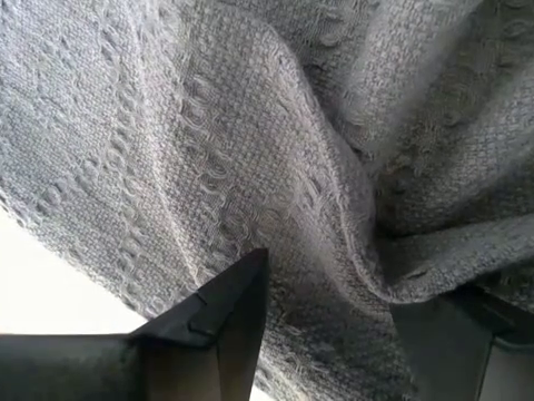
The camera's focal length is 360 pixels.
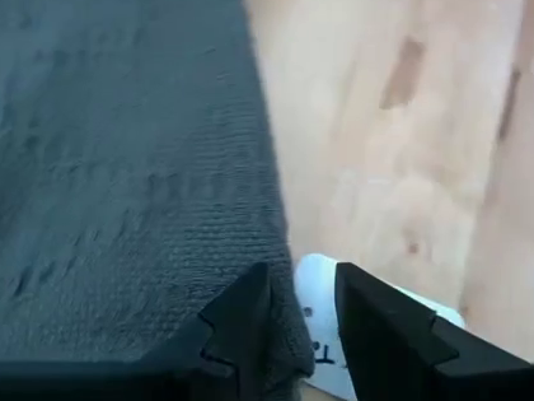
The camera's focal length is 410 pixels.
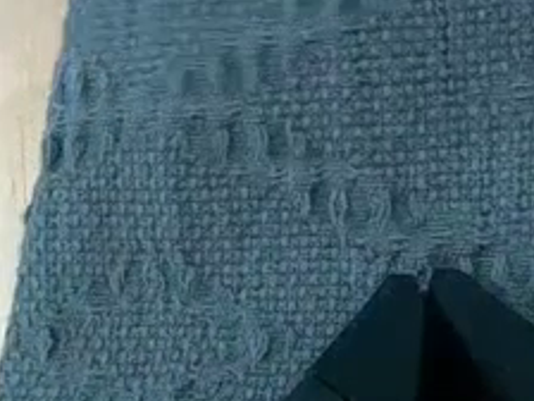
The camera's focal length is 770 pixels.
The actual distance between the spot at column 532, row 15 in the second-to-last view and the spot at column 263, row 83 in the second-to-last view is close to 0.13 m.
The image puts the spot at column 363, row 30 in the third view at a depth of 0.12 m.
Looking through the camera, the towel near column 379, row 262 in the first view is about 0.09 m away.
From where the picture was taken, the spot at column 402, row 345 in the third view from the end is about 0.09 m away.
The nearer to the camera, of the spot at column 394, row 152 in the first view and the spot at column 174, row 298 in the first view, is the spot at column 394, row 152 in the first view.
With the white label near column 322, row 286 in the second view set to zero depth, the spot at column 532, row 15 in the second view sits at 0.06 m.
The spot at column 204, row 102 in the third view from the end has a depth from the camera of 0.11 m.
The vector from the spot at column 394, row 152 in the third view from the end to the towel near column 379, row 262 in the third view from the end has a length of 0.03 m.
